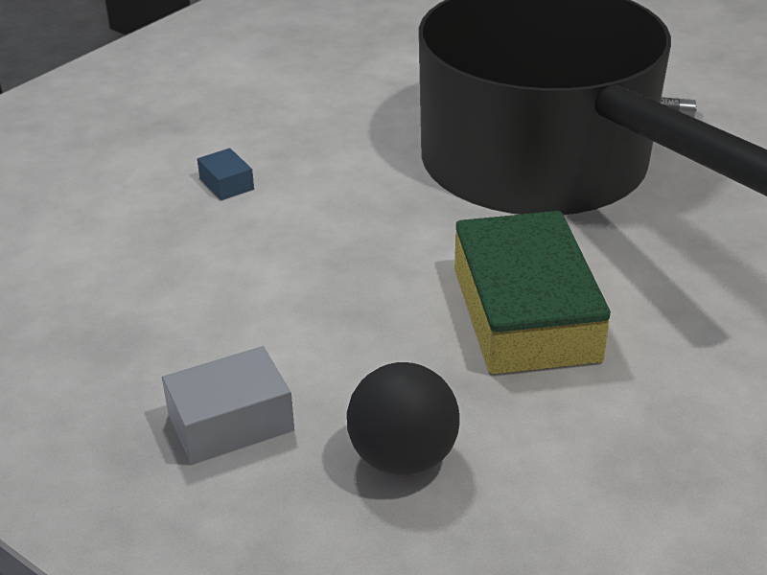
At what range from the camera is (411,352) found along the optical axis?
2.122ft

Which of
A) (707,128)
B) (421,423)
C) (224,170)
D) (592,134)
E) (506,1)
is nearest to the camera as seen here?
(421,423)

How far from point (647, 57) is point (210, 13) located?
420 mm

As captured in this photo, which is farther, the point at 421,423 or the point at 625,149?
the point at 625,149

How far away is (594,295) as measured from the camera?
2.053 ft

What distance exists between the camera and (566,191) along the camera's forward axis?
0.744 metres

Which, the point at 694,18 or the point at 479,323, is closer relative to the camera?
the point at 479,323

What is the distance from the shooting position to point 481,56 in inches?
33.57

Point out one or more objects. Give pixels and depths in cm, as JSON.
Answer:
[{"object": "pot", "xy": [556, 127], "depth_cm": 71.2}]

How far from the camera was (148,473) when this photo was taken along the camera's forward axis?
574 mm

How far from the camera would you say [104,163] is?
0.817m

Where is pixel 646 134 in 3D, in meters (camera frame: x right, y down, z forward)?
(0.155, -0.090, 0.663)

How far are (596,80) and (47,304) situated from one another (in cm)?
43.6

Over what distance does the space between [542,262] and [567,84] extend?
0.263m

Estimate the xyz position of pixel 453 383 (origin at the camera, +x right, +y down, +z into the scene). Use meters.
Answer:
(0.039, 0.054, 0.625)

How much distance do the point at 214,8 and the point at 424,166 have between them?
336 millimetres

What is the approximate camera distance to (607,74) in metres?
0.843

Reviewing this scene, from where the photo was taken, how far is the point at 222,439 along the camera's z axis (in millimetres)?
578
